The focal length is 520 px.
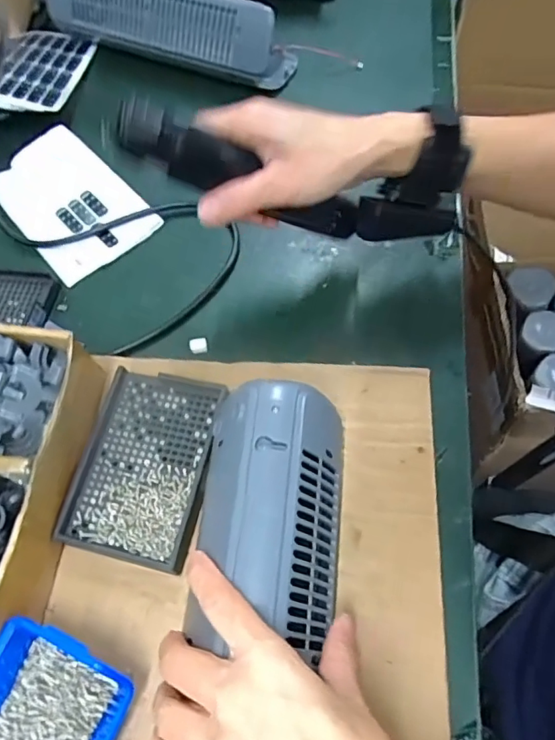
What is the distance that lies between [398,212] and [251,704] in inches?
12.70

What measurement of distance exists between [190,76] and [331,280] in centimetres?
31.7

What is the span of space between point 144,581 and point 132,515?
0.149 feet

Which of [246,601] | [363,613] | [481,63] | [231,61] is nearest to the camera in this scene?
[246,601]

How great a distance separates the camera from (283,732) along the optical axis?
0.676 ft

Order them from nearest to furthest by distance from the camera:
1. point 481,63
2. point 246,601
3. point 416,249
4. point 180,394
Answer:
point 246,601, point 180,394, point 416,249, point 481,63

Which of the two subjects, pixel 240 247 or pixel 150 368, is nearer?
pixel 150 368

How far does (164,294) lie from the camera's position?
17.86 inches

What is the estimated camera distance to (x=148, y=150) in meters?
0.320

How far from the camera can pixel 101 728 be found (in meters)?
0.294

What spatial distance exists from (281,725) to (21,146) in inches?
22.24

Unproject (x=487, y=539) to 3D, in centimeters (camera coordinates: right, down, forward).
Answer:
(19.1, 15.8, 48.7)

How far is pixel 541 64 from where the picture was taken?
1.069m

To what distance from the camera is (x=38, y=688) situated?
0.996 ft

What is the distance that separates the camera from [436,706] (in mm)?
299

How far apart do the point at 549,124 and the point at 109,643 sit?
438 mm

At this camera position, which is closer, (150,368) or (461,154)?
(461,154)

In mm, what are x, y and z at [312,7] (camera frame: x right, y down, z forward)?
(39, -426, 646)

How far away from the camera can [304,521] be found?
29.0 cm

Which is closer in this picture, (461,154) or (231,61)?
(461,154)

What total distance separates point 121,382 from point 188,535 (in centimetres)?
13.1

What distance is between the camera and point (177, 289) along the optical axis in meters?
0.456

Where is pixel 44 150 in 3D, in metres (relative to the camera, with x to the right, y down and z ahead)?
(-0.243, -0.225, 0.538)
